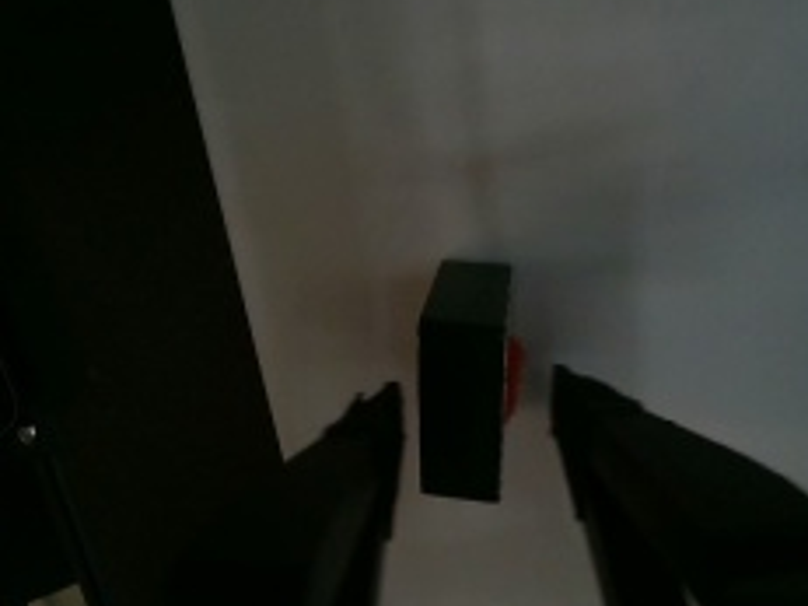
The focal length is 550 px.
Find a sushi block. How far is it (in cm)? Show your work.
Location: (466, 387)
Edges: (421, 379), (502, 382)
Size in pixels = sqrt((502 - 421)**2 + (382 - 379)**2) = 81 px
Physical size ~ 2.1 cm
Distance = focal length * physical size / size in pixels = 550 * 2.1 / 81 = 14.3 cm
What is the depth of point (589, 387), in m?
0.129
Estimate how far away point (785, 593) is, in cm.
7.1
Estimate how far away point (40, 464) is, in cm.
21.9
